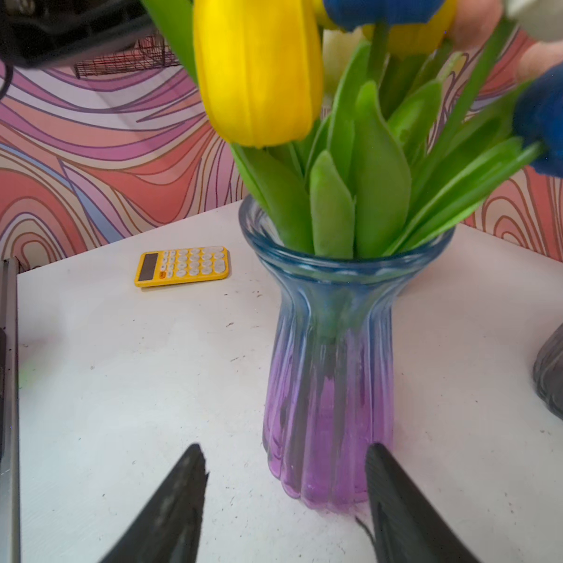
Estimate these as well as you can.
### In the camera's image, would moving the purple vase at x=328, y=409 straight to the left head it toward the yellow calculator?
yes

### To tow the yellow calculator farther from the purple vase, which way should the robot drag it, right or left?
left

